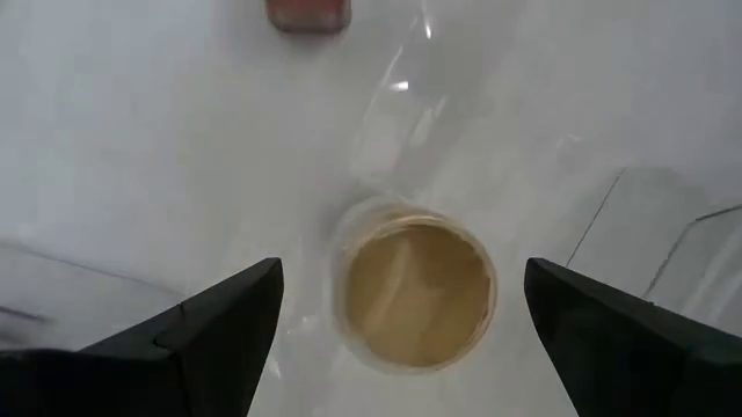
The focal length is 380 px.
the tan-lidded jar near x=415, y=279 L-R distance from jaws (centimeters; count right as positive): +0.4
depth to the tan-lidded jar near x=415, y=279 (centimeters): 12.9
